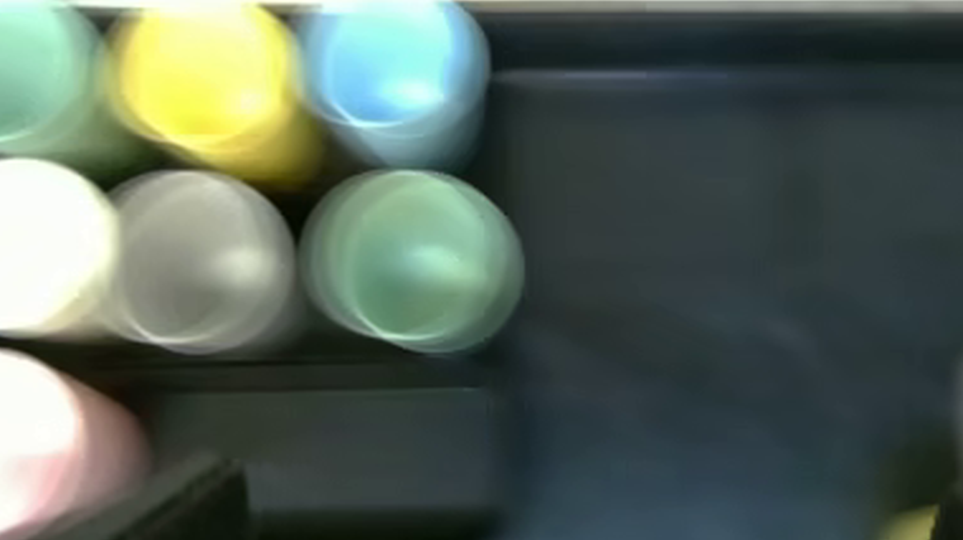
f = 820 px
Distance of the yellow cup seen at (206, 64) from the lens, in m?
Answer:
It's 0.367 metres away.
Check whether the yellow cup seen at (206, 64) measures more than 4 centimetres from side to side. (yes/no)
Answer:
yes
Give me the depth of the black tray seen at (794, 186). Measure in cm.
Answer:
It's roughly 46.2 centimetres from the lens.
